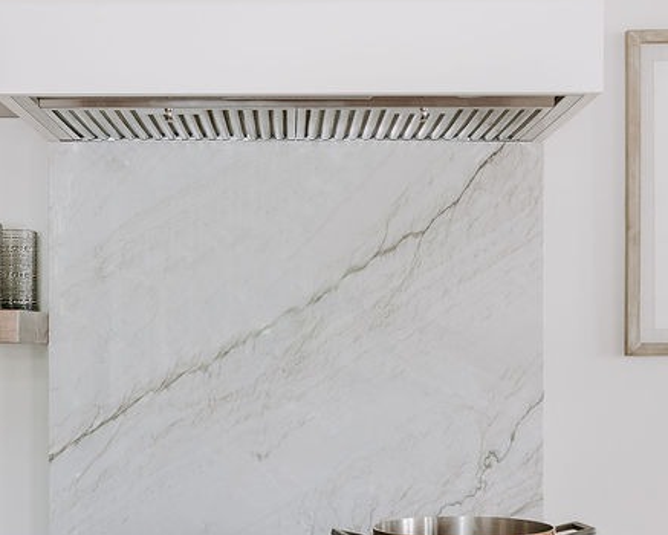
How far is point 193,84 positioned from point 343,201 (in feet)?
1.51

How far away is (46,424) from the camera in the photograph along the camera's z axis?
2.03 meters

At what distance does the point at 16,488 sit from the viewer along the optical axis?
79.2 inches

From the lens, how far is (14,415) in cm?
202

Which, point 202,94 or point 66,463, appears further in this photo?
point 66,463

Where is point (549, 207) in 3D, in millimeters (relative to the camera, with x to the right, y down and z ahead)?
(377, -104, 2045)

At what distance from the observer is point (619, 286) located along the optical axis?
2034 millimetres

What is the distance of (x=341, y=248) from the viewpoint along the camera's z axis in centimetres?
200

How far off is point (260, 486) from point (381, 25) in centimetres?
81

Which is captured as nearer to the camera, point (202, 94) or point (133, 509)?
point (202, 94)

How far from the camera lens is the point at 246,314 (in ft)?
6.51

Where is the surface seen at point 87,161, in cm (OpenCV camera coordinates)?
(-42, -18, 200)

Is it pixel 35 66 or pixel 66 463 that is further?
pixel 66 463

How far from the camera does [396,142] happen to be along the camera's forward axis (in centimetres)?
202

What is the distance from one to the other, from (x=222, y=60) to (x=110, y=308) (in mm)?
559

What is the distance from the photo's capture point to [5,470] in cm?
201

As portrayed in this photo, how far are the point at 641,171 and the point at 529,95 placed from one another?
0.48 m

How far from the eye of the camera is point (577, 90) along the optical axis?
5.31 feet

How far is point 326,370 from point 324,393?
0.04 metres

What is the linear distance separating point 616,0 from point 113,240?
968 millimetres

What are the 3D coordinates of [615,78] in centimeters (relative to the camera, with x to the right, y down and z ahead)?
(49, -33, 205)
